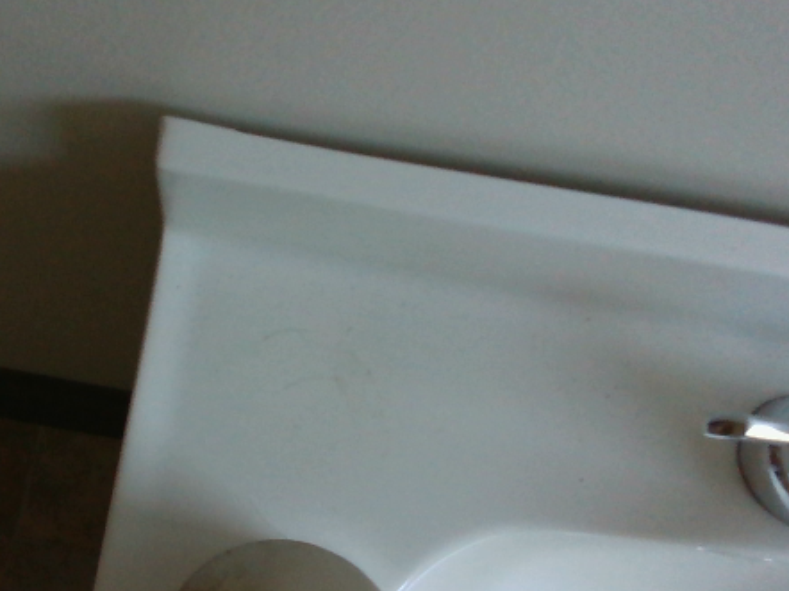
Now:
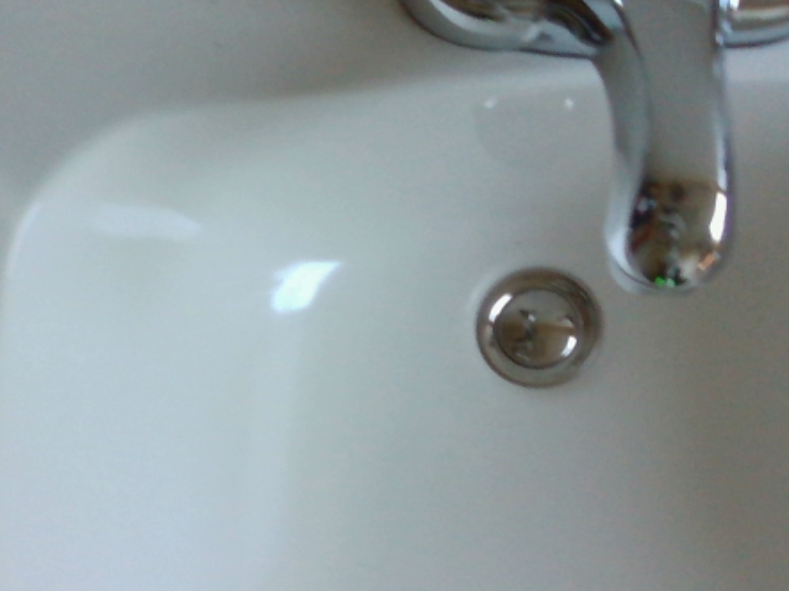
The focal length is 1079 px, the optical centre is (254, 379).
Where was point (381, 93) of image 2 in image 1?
[715, 550]
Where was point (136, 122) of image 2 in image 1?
[500, 530]
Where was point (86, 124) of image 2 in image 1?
[457, 524]
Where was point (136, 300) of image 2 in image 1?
out of view
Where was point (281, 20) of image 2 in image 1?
[638, 470]
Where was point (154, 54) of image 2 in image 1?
[525, 476]
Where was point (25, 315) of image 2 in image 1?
out of view
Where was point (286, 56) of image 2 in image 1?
[638, 501]
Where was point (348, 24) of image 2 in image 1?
[696, 485]
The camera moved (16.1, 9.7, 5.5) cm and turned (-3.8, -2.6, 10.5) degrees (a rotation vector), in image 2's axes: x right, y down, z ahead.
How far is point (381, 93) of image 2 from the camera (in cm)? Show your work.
In image 1: (715, 550)
Lens distortion: small
Without the rotation = (715, 550) rotated by (3.8, 2.6, -10.5) degrees = (788, 388)
Shift in x = 788 - 381 = 407 px
Pixels from centre = 788 - 254 = 534 px
Depth = (focal length * move right - pixels from centre * move ahead) / shift = (1079 * 16.1 - 534 * 5.5) / 407 = (17371.9 - 2937) / 407 = 14434.9 / 407 = 35.5 cm
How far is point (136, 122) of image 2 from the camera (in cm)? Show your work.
In image 1: (500, 530)
Lens distortion: small
Without the rotation = (500, 530) rotated by (3.8, 2.6, -10.5) degrees = (567, 407)
Shift in x = 567 - 136 = 431 px
Pixels from centre = 567 - 254 = 313 px
Depth = (focal length * move right - pixels from centre * move ahead) / shift = (1079 * 16.1 - 313 * 5.5) / 431 = (17371.9 - 1721.5) / 431 = 15650.4 / 431 = 36.3 cm
